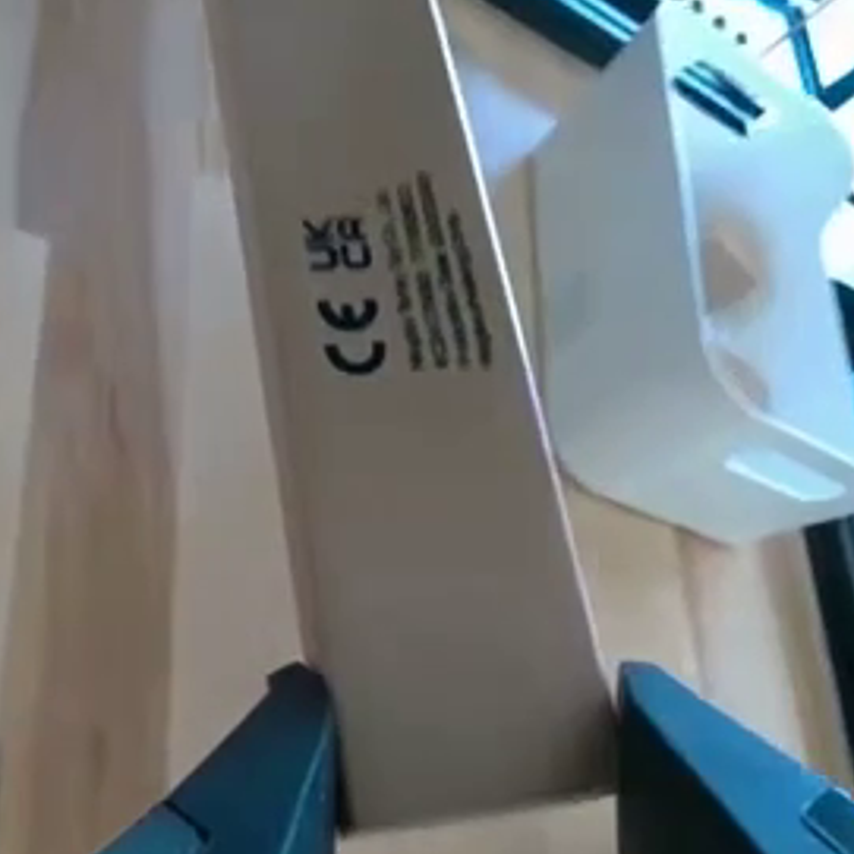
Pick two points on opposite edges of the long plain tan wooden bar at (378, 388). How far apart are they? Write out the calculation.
Actual size ~ 2.9 cm
Edges: (274, 412), (523, 357)
Size in pixels = sqrt((523 - 274)**2 + (412 - 357)**2) = 255 px
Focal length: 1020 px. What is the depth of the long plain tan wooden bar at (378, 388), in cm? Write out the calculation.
Distance = focal length * actual size / size in pixels = 1020 * 2.9 / 255 = 11.6 cm
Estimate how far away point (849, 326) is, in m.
0.532
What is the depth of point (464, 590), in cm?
10.9
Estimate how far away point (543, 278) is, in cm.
42.9
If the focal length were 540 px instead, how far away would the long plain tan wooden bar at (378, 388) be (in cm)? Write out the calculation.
Distance = focal length * actual size / size in pixels = 540 * 2.9 / 255 = 6.1 cm
